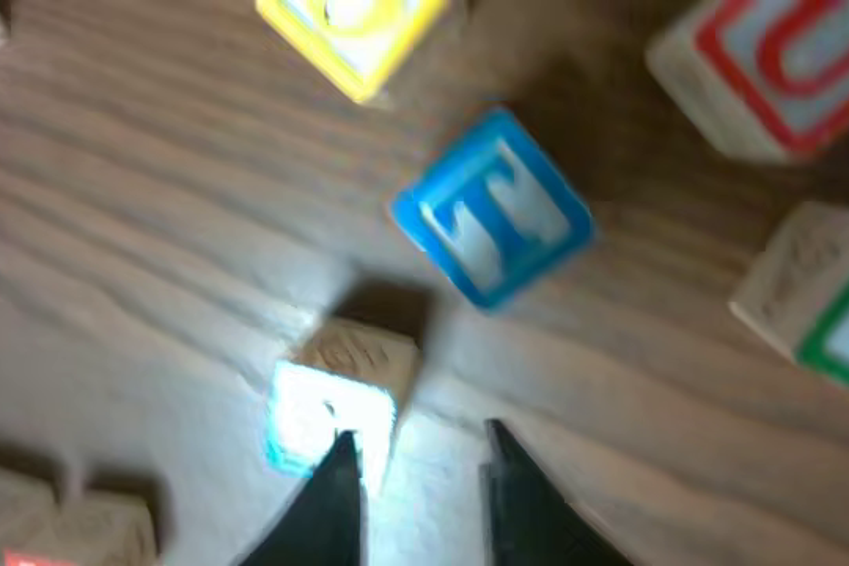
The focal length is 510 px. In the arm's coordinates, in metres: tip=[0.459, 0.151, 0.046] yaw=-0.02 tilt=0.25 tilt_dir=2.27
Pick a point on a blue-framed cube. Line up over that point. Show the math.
Blue-framed cube: at (330, 412)
Spot straight below the gripper: (440, 359)
Offset right in the image ≈ -0.022 m
Offset up in the image ≈ -0.002 m
Image right, in the arm's axes = (cos(yaw), sin(yaw)) = (cos(-0.02), sin(-0.02)) = (1.000, -0.020)
Image up, in the arm's axes = (-sin(yaw), cos(yaw)) = (0.020, 1.000)
Move = offset right * image right + offset up * image up = -0.022 * (1.000, -0.020) + (-0.002) * (0.020, 1.000) = (-0.022, -0.002) m
New position = tip + move = (0.459, 0.151) + (-0.022, -0.002) = (0.437, 0.149) m
Length of the move = sqrt((-0.022)^2 + (-0.002)^2) = 0.022 m
Lined up before the move (within 0.02 m)? 0.022 >= 0.02, so no
